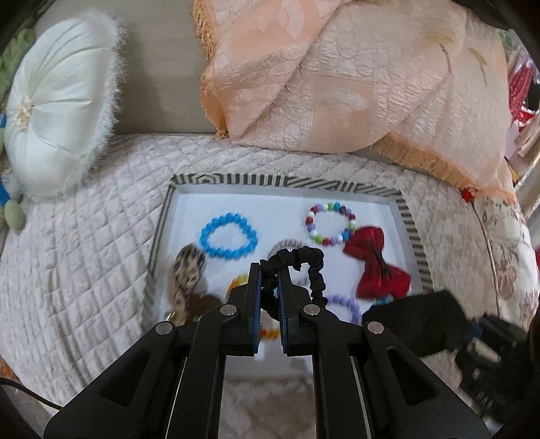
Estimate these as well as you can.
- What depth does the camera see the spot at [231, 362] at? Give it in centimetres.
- approximately 17.1 centimetres
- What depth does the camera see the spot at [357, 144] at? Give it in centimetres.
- approximately 31.4 centimetres
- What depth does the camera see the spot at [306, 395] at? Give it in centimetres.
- approximately 15.7 centimetres
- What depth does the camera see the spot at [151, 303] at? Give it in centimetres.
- approximately 17.3 centimetres
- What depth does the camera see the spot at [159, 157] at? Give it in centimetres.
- approximately 31.3 centimetres
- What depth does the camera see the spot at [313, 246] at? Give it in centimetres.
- approximately 24.7 centimetres
